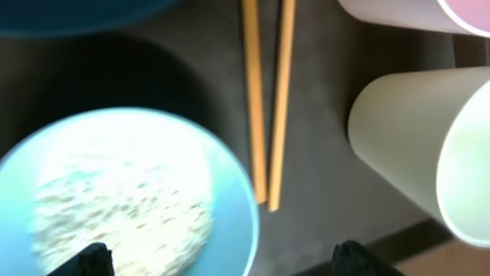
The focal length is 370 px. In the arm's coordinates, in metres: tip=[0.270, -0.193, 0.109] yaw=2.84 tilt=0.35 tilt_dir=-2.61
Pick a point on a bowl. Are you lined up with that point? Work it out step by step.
Bowl: at (151, 132)
Spot straight below the gripper: (173, 159)
Offset right in the image: about -0.010 m
Offset up in the image: about 0.015 m
Image right, in the arm's axes = (cos(yaw), sin(yaw)) = (cos(2.84), sin(2.84)) = (-0.955, 0.297)
Image up, in the arm's axes = (-sin(yaw), cos(yaw)) = (-0.297, -0.955)
Move = offset right * image right + offset up * image up = -0.010 * (-0.955, 0.297) + 0.015 * (-0.297, -0.955) = (0.005, -0.017) m
Target = tip + move = (0.270, -0.193) + (0.005, -0.017) = (0.275, -0.210) m
Length of the move = sqrt(0.005^2 + (-0.017)^2) = 0.018 m
Lined up (within 0.02 m)? 0.018 < 0.02, so yes
